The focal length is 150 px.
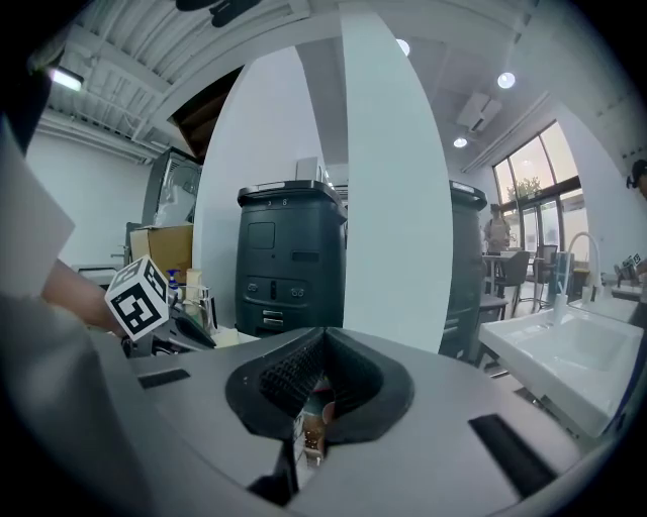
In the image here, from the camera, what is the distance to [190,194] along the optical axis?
1.255m

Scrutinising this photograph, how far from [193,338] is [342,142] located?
5291mm

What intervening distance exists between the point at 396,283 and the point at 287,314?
1.770 feet

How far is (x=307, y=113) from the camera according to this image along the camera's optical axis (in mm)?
2025

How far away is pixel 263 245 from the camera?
691 millimetres

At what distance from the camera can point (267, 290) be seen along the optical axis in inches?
26.78

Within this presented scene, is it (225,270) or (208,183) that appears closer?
(208,183)

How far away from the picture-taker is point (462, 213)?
0.514 m

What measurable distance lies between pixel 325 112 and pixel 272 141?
128.10 inches

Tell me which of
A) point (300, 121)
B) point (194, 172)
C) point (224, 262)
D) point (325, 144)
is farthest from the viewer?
point (325, 144)

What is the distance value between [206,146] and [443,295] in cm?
292.9

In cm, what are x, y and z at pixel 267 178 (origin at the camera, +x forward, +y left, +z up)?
(123.7, 51.0, 68.0)

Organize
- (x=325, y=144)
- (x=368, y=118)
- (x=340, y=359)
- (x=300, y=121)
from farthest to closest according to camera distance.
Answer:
(x=325, y=144)
(x=300, y=121)
(x=368, y=118)
(x=340, y=359)

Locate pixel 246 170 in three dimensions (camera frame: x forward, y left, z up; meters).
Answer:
(0.961, 0.571, 0.614)

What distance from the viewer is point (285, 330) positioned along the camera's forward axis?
65.5cm

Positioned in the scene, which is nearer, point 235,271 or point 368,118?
point 368,118

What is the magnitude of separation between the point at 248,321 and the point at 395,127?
946 mm

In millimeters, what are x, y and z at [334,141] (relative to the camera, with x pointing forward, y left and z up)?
(4024, -293, 3417)

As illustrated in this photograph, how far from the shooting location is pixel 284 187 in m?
0.611

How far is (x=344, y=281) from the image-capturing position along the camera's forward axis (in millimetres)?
765

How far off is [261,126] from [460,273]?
1.702 m

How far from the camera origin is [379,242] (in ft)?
0.900

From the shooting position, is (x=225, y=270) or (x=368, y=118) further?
(x=225, y=270)
